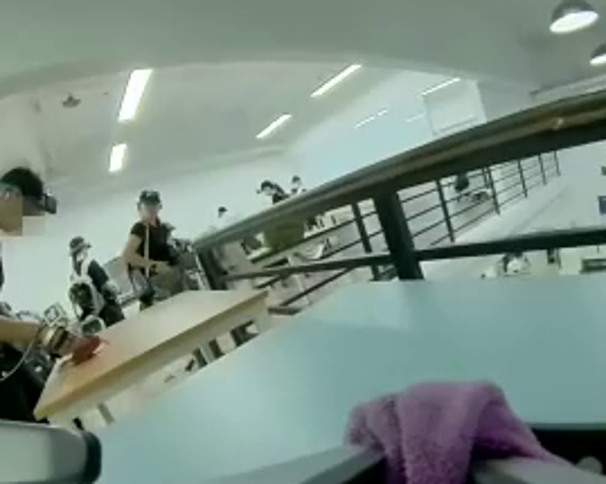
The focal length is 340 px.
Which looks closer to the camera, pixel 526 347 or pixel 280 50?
pixel 526 347

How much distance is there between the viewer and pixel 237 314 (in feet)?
4.003

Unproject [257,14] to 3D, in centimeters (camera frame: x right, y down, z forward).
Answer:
(-42.1, -167.8, 241.1)

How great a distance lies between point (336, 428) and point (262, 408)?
133 millimetres

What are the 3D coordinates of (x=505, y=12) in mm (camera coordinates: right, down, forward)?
(2247, -2949, 3287)

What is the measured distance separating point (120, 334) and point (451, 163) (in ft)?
5.025

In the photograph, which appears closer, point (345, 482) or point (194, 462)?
point (345, 482)

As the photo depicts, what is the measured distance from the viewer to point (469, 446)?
76mm

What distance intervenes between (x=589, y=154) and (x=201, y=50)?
6603 millimetres

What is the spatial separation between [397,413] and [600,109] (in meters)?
0.553

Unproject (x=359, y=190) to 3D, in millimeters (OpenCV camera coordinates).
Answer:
(137, -132, 855)

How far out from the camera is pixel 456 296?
513 millimetres

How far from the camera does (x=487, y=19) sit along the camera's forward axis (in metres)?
3.348

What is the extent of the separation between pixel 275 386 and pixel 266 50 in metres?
2.745

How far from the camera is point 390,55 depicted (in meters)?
3.255

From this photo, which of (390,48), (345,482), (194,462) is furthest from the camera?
(390,48)

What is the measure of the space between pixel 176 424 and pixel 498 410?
19.37 inches

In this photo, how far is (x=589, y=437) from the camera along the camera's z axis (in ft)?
0.259

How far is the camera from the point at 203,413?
46.4 centimetres

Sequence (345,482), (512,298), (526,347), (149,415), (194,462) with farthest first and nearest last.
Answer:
(149,415), (512,298), (194,462), (526,347), (345,482)

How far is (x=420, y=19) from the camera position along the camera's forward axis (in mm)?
3096

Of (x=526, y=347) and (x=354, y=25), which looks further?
(x=354, y=25)

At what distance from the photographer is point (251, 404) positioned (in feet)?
1.435
